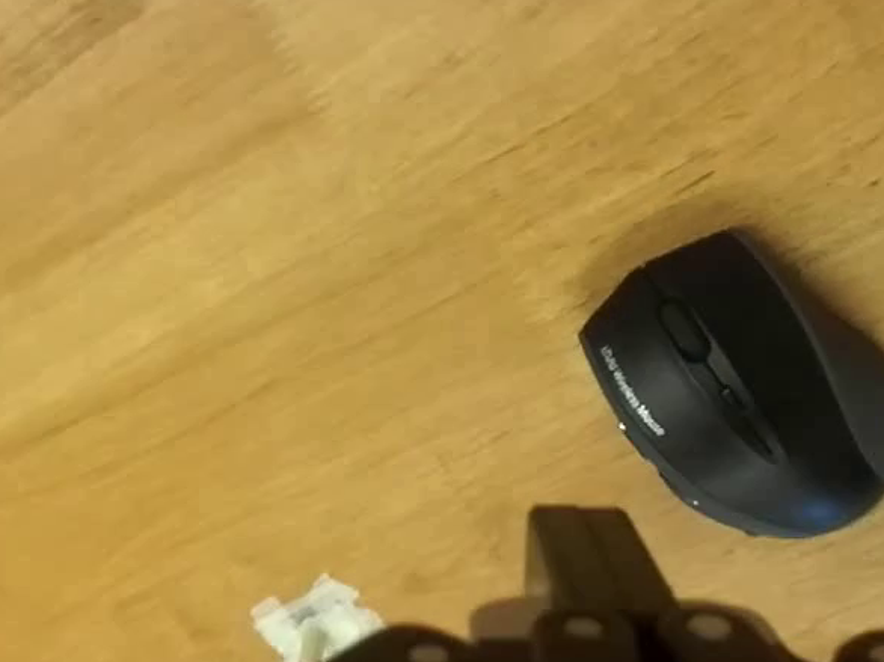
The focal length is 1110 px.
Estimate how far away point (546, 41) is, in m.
0.30
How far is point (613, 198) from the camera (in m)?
0.32
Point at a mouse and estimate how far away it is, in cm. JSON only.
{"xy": [762, 392], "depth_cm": 30.6}
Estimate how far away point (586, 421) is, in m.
0.35
